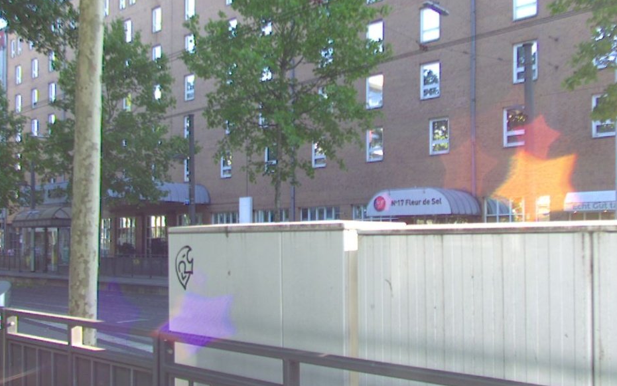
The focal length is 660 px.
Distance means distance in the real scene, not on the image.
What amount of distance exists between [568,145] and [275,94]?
1418 centimetres

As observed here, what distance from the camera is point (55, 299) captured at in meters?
21.0

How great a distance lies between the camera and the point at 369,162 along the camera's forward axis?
1402 inches

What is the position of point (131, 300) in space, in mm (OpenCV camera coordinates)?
(-5536, 3256, 20267)

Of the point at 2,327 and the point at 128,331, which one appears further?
the point at 128,331

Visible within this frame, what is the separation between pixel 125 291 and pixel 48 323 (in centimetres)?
1157

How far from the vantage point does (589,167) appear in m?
27.9

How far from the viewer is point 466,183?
3163 centimetres

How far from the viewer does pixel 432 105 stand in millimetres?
33072

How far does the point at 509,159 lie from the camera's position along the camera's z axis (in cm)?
3027

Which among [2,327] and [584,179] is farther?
[584,179]

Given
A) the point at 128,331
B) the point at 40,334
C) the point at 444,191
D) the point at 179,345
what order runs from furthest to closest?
the point at 444,191
the point at 128,331
the point at 179,345
the point at 40,334

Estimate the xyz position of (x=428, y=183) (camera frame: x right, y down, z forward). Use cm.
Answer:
(587, -41, 3292)

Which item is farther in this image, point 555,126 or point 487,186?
point 487,186

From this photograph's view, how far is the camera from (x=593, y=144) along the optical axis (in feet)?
91.6

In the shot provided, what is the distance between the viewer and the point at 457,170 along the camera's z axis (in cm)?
3195

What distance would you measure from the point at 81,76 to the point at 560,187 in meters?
27.3

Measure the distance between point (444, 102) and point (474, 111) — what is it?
5.60ft

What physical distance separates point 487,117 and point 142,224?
91.5 ft

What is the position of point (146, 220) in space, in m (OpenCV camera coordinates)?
(-12.16, 2.02, 49.19)

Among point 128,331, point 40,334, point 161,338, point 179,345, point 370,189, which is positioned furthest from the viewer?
point 370,189

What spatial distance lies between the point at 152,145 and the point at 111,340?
20.4 meters

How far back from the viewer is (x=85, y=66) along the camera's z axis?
4.20 metres
